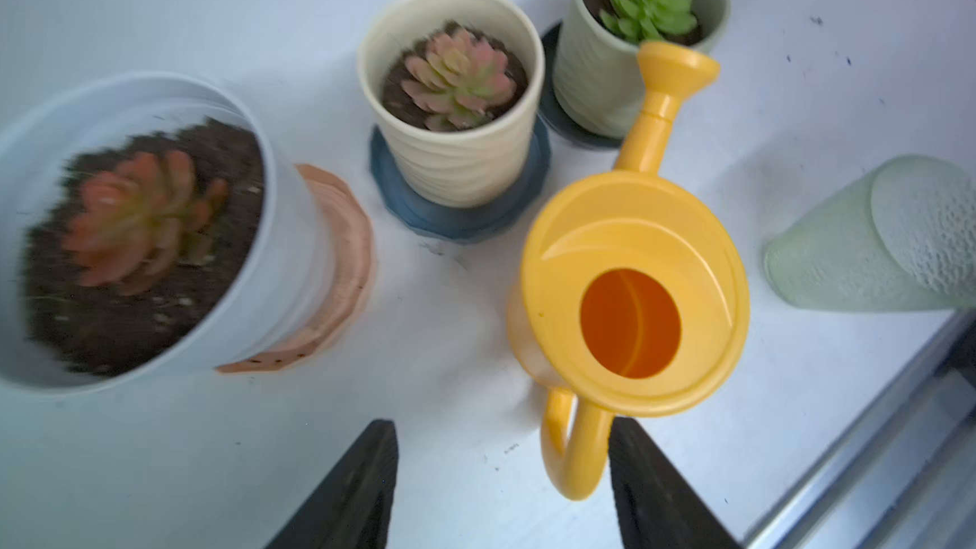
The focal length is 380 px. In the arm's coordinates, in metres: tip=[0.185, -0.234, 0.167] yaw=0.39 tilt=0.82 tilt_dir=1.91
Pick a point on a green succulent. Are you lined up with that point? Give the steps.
Green succulent: at (648, 3)
Spot straight below the gripper: (493, 396)
Gap right in the image ≈ 0.097 m
Gap up in the image ≈ 0.220 m
Image right, in the arm's axes = (cos(yaw), sin(yaw)) = (cos(0.39), sin(0.39)) = (0.925, 0.380)
Image up, in the arm's axes = (-sin(yaw), cos(yaw)) = (-0.380, 0.925)
Move = gap right × image right + gap up × image up = 0.097 × (0.925, 0.380) + 0.220 × (-0.380, 0.925) = (0.006, 0.240) m
Target = tip + move = (0.185, -0.234) + (0.006, 0.240) = (0.191, 0.006) m
Length of the move = √(0.006² + 0.240²) = 0.240 m
Lined up (within 0.02 m)? 0.240 ≥ 0.02, so no
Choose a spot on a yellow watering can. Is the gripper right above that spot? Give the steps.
Yellow watering can: at (632, 286)
Spot straight below the gripper: (493, 396)
Gap right in the image ≈ 0.058 m
Gap up in the image ≈ 0.046 m
Image right, in the arm's axes = (cos(yaw), sin(yaw)) = (cos(0.39), sin(0.39)) = (0.925, 0.380)
Image up, in the arm's axes = (-sin(yaw), cos(yaw)) = (-0.380, 0.925)
Move = gap right × image right + gap up × image up = 0.058 × (0.925, 0.380) + 0.046 × (-0.380, 0.925) = (0.036, 0.065) m
Target = tip + move = (0.185, -0.234) + (0.036, 0.065) = (0.221, -0.169) m
Length of the move = √(0.036² + 0.065²) = 0.074 m
Lined up (within 0.02 m)? 0.074 ≥ 0.02, so no
